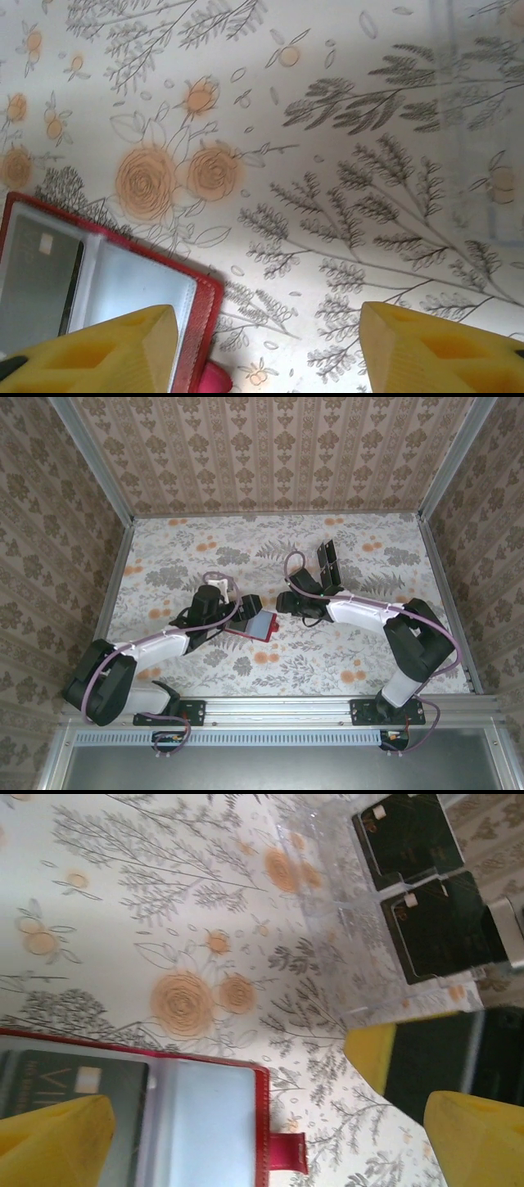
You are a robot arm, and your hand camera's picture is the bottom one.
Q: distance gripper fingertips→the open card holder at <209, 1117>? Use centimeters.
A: 9.3 cm.
